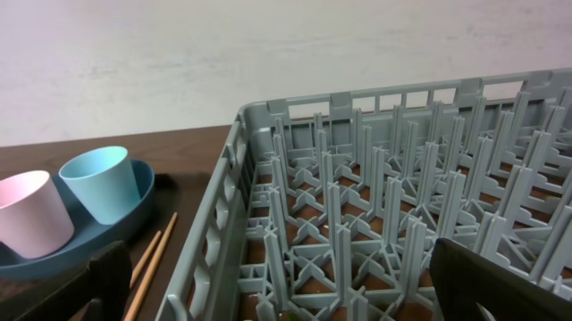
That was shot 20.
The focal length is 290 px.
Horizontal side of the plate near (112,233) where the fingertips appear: right
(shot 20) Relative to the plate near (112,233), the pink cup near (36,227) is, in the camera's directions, 2.9 inches to the left, 0.4 inches up and 0.6 inches back.
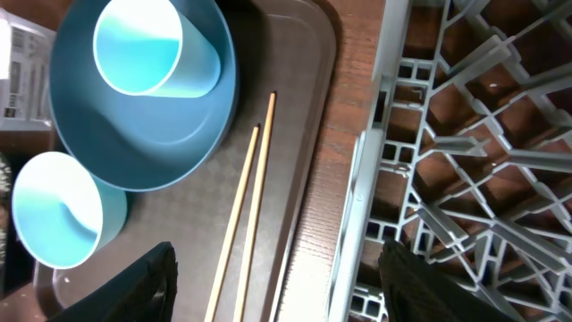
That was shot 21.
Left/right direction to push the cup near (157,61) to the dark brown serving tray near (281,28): right.
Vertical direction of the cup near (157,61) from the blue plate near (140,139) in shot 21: up
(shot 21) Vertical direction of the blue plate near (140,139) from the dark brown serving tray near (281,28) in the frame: down
